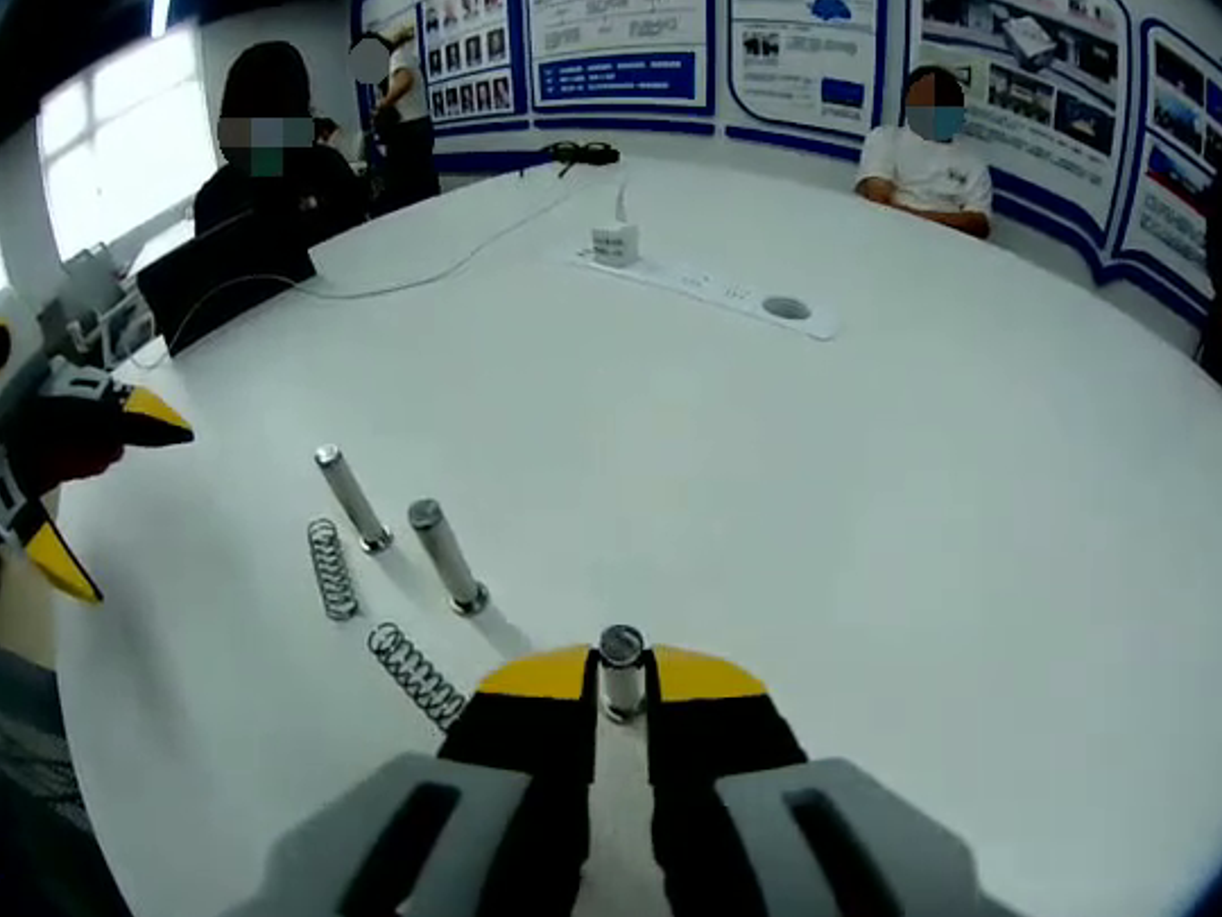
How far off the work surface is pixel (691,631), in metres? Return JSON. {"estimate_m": 0.000}
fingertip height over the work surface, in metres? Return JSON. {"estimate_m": 0.041}
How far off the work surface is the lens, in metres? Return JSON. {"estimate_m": 0.170}
